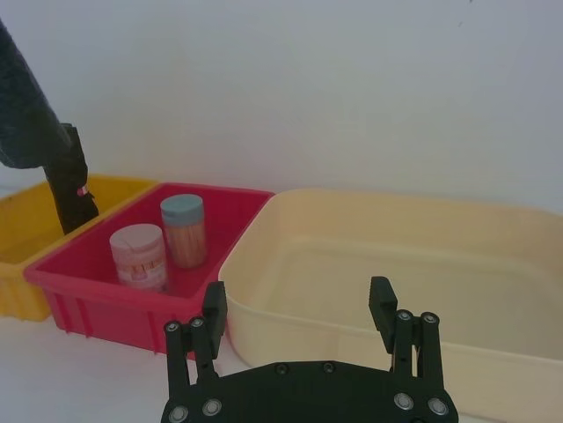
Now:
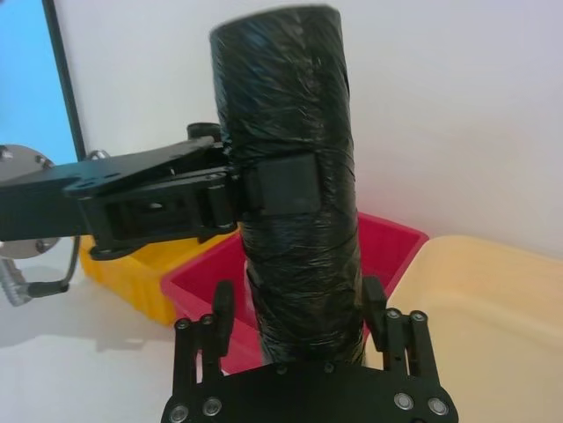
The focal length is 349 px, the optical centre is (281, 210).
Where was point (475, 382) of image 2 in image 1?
[319, 294]
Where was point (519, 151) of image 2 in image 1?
[328, 116]
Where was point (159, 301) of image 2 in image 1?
[28, 295]
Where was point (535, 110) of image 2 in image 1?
[330, 83]
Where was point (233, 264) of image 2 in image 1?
[103, 250]
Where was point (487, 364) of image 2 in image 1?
[329, 280]
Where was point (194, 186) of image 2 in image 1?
moved
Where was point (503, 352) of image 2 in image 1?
[340, 270]
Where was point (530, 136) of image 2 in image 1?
[332, 103]
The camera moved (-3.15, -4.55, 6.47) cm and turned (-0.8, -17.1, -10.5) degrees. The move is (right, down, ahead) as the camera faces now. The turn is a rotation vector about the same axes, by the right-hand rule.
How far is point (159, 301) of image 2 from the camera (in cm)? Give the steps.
Same point in image 1: (28, 295)
Lens distortion: small
Without the rotation = (28, 295) rotated by (0.8, 17.1, 10.5) degrees = (153, 246)
Disparity in y = 246 - 301 = -55 px
Pixels from centre = 246 - 210 = 36 px
Depth = (focal length * move down - pixels from centre * move ahead) / disparity = (349 * (-4.55) - 36 * 6.47) / (-55) = (-1587.95 - 232.92) / (-55) = -1820.87 / (-55) = 33.1 cm
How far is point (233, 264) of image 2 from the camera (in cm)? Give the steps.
Same point in image 1: (103, 250)
Lens distortion: small
Without the rotation = (103, 250) rotated by (0.8, 17.1, 10.5) degrees = (216, 221)
Disparity in y = 221 - 264 = -43 px
Pixels from centre = 221 - 210 = 11 px
Depth = (focal length * move down - pixels from centre * move ahead) / disparity = (349 * (-4.55) - 11 * 6.47) / (-43) = (-1587.95 - 71.17) / (-43) = -1659.12 / (-43) = 38.6 cm
